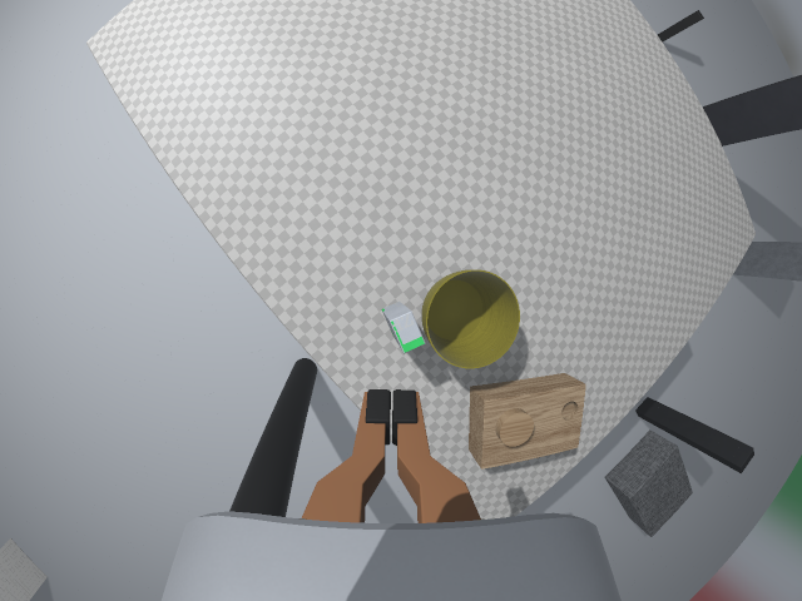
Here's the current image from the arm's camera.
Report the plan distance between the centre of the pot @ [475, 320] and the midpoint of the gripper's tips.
12 cm.
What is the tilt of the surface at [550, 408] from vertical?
90 degrees.
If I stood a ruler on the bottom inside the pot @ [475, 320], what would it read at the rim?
8 cm.
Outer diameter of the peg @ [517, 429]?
5 cm.
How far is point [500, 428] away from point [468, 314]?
14 cm.
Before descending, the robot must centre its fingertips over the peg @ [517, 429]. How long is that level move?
23 cm.
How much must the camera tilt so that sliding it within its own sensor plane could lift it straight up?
79 degrees.
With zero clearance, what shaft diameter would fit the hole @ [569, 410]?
3 cm.
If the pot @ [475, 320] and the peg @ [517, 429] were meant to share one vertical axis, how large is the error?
15 cm.
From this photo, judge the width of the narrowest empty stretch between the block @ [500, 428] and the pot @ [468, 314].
5 cm.
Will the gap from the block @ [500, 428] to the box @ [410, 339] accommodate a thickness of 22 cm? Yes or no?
No.
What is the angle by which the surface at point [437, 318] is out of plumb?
90 degrees.
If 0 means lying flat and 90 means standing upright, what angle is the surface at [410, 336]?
0 degrees.
